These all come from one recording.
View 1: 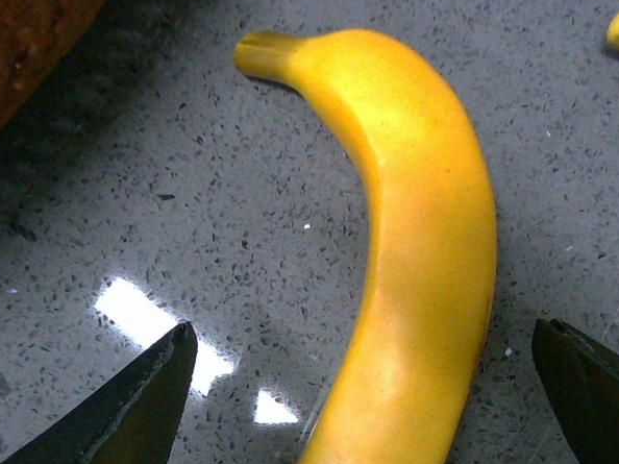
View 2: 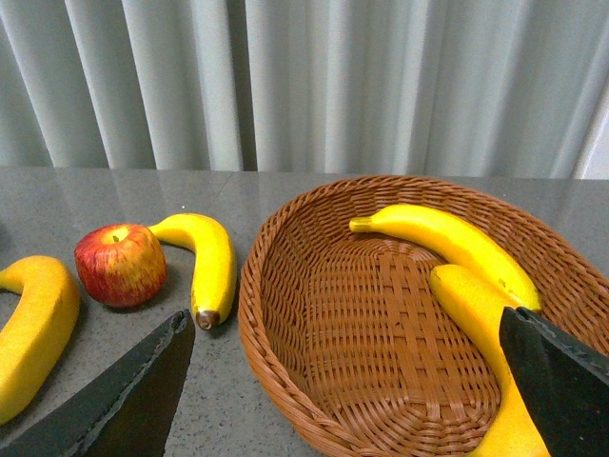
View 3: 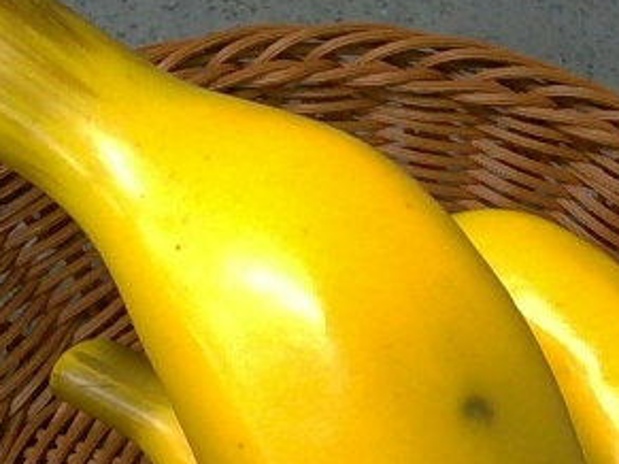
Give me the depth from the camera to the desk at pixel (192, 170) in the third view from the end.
16.0 cm.
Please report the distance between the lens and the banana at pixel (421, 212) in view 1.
11.2 cm.
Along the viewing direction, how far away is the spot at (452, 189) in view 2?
40.2 cm.
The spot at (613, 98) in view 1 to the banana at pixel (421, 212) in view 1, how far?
11.1 cm.
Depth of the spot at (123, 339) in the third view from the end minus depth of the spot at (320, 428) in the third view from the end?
3.9 cm.
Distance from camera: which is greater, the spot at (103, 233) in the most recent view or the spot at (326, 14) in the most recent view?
The spot at (326, 14) in the most recent view.
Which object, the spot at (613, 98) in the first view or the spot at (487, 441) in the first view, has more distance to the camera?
The spot at (613, 98) in the first view.
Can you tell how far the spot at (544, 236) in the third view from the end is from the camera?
14.8 cm.
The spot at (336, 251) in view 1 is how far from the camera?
15.0 cm.
